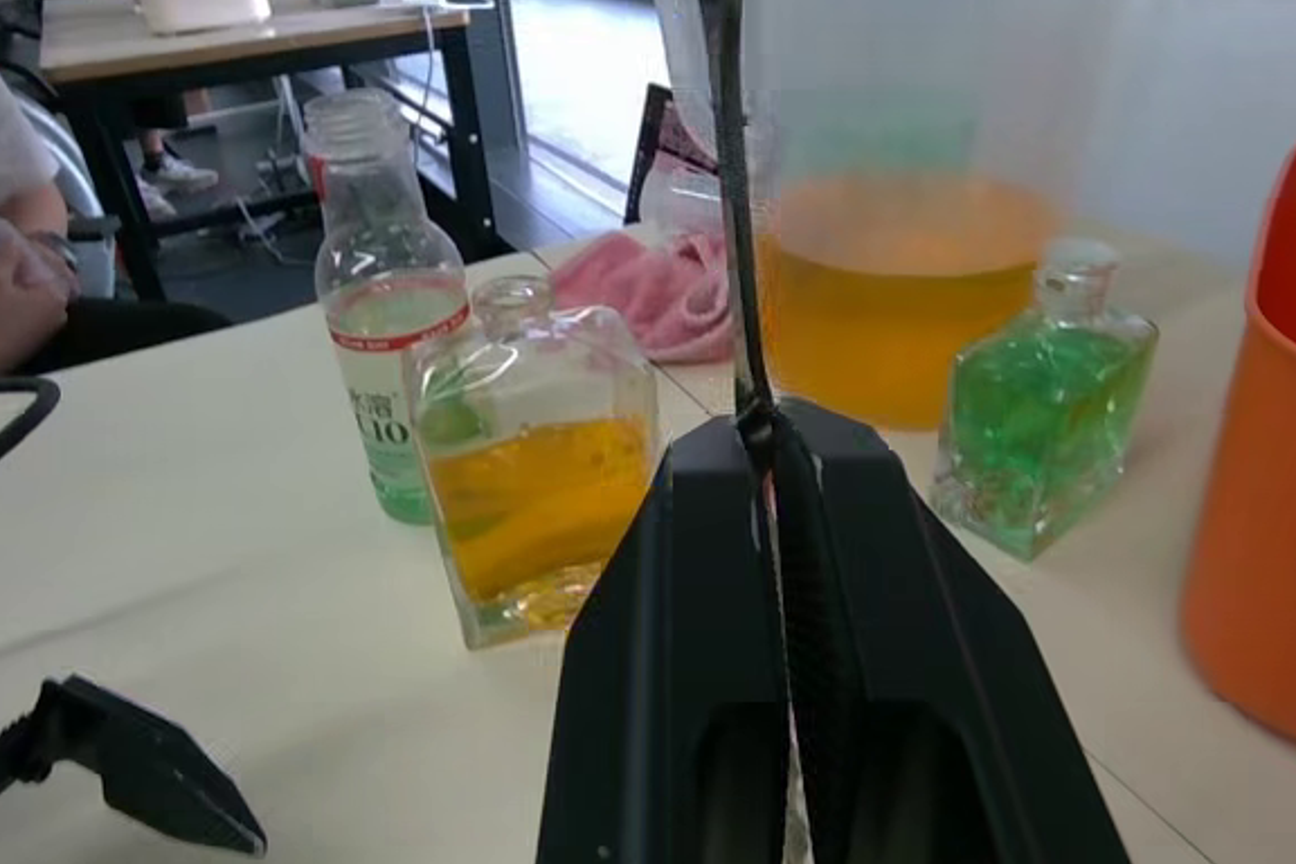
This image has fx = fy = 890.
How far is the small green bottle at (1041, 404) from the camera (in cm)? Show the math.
Real size ≈ 13.8 cm
Endpoints: (1003, 548), (1084, 242)
Apparent size = √((1084 − 1003)² + (548 − 242)²) = 317 px
Distance = focal length × real size / apparent size = 890 × 13.8 / 317 = 38.7 cm
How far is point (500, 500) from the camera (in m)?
0.327
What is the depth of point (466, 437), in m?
0.316
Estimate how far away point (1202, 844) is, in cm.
27.3
